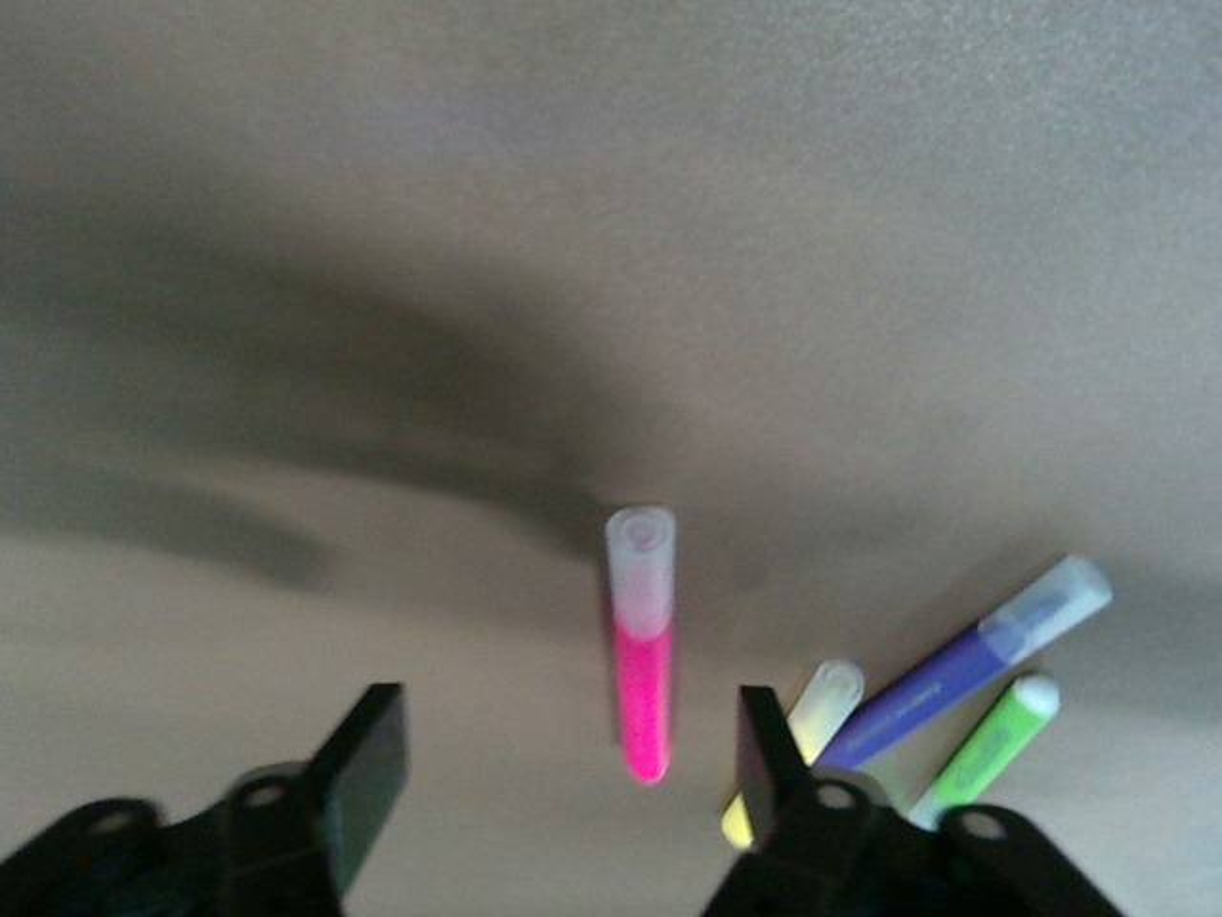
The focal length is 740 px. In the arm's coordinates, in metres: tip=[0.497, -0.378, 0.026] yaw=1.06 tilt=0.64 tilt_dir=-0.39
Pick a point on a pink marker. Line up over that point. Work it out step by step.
Pink marker: pixel (646, 660)
Spot straight below the gripper: (560, 608)
Gap right in the image ≈ 0.022 m
Gap up in the image ≈ -0.016 m
Image right, in the arm's axes = (cos(yaw), sin(yaw)) = (cos(1.06), sin(1.06)) = (0.489, 0.872)
Image up, in the arm's axes = (-sin(yaw), cos(yaw)) = (-0.872, 0.489)
Move = gap right × image right + gap up × image up = 0.022 × (0.489, 0.872) + (-0.016) × (-0.872, 0.489) = (0.025, 0.011) m
New position = tip + move = (0.497, -0.378) + (0.025, 0.011) = (0.522, -0.367) m
Distance to move = √(0.025² + 0.011²) = 0.027 m
Lined up to begin with (within 0.02 m)? 0.027 ≥ 0.02, so no
